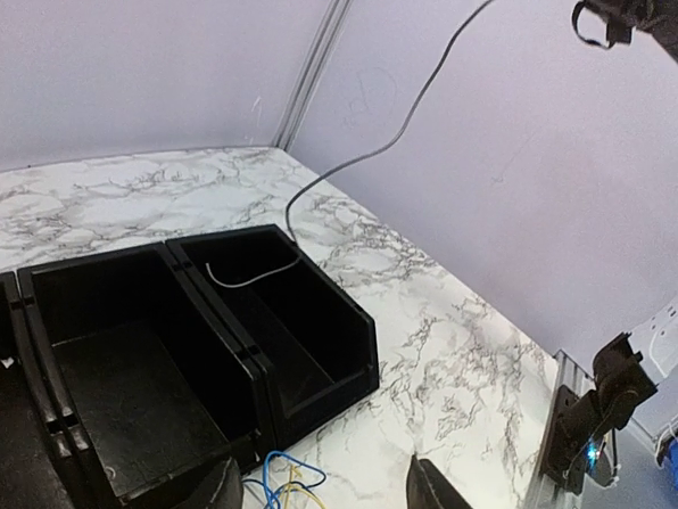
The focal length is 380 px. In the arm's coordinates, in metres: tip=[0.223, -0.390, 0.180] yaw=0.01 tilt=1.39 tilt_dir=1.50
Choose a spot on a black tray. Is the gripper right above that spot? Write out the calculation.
Black tray: at (309, 337)
Where the gripper would land: below the image
Offset right in the image: about 0.049 m
Offset up in the image: about 0.215 m
Image right, in the arm's axes = (cos(yaw), sin(yaw)) = (cos(0.01), sin(0.01)) = (1.000, 0.010)
Image up, in the arm's axes = (-sin(yaw), cos(yaw)) = (-0.010, 1.000)
Move = offset right * image right + offset up * image up = 0.049 * (1.000, 0.010) + 0.215 * (-0.010, 1.000) = (0.047, 0.215) m
New position = tip + move = (0.223, -0.390) + (0.047, 0.215) = (0.270, -0.175) m
Length of the move = sqrt(0.047^2 + 0.215^2) = 0.220 m
Lined up (within 0.02 m)? 0.220 >= 0.02, so no
